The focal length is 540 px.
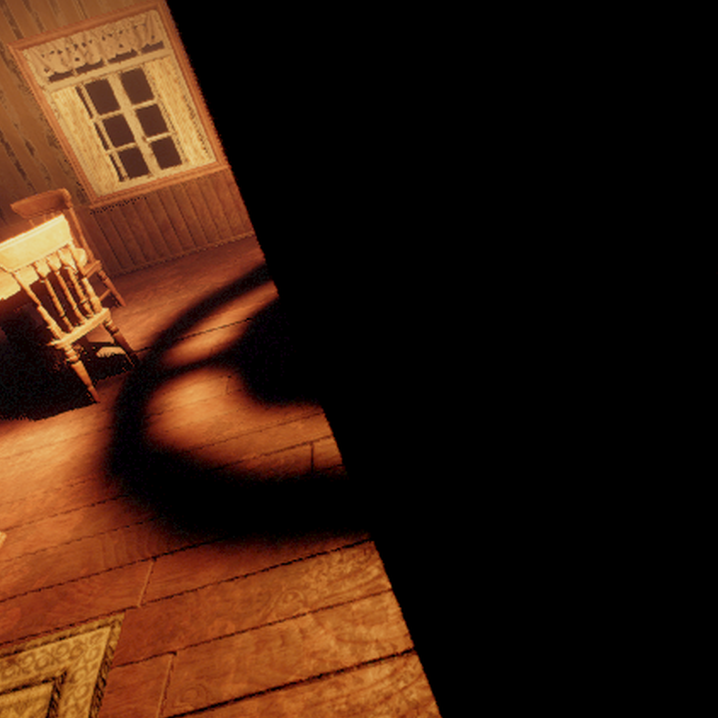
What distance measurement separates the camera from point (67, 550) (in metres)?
2.71

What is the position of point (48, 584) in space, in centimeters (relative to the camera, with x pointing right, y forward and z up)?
(-143, 255, -104)

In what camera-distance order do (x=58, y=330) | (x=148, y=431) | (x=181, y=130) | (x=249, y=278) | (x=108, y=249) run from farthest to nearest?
(x=108, y=249)
(x=181, y=130)
(x=249, y=278)
(x=58, y=330)
(x=148, y=431)

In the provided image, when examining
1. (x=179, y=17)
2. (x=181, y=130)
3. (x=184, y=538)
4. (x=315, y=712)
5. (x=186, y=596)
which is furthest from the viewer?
(x=181, y=130)

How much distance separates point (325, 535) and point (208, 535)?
59 centimetres

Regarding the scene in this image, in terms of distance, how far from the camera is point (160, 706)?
1.91m

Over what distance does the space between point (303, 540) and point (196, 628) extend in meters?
0.52

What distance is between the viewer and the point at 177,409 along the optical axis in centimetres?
356

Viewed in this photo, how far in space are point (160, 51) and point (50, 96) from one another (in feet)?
4.03

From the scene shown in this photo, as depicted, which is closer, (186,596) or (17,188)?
(186,596)

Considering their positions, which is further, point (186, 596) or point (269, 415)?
point (269, 415)

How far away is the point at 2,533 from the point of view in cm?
293

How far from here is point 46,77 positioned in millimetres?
5530

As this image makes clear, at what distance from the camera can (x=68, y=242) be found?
3.69m

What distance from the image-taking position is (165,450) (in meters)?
3.21

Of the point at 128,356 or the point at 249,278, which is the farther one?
the point at 249,278

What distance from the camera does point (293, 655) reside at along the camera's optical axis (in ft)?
6.33

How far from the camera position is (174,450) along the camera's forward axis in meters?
3.18

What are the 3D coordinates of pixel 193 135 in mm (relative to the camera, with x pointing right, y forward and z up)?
(-1794, 5864, 2411)

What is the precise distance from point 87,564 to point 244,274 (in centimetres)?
333

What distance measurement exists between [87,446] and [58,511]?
56 centimetres

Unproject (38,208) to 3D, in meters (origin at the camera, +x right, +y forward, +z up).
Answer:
(-2.96, 5.06, 1.39)

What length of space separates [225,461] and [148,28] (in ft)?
15.3
